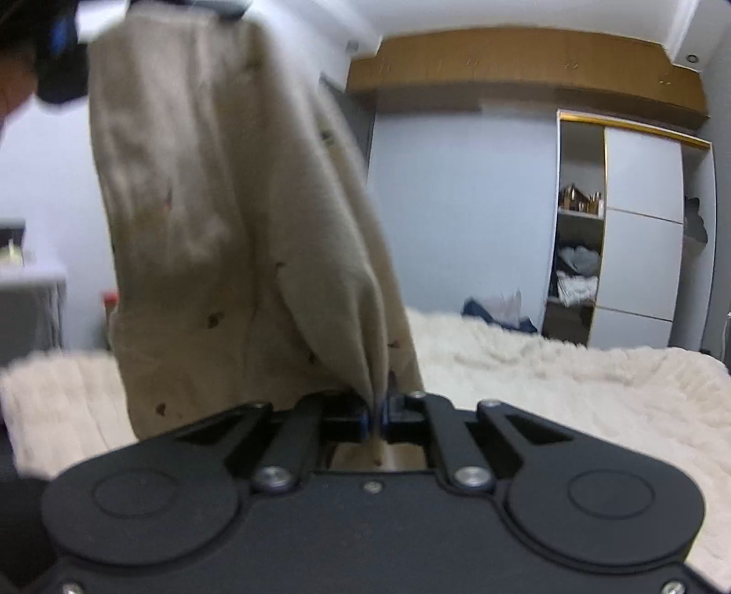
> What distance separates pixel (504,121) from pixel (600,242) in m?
1.14 m
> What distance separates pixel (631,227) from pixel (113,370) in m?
2.41 m
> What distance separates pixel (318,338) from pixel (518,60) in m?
2.47 m
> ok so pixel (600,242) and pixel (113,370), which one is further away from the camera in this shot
Pixel (600,242)
